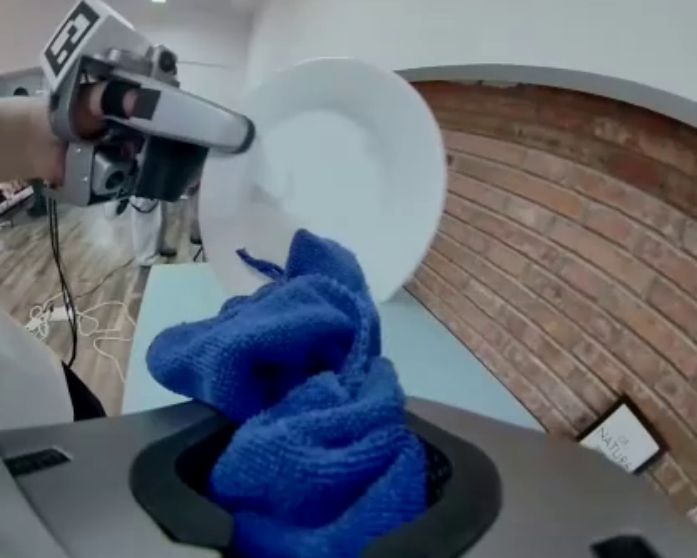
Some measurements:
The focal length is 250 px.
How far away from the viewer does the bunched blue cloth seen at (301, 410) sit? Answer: 72 millimetres
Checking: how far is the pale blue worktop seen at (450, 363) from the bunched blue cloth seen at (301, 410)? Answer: 639 millimetres
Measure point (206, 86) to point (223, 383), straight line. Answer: 4926 millimetres
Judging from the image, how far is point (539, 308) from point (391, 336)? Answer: 361 millimetres
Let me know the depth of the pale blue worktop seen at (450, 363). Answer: 621 millimetres
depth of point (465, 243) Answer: 675 millimetres
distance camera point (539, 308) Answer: 515 millimetres
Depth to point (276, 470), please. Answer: 59 millimetres
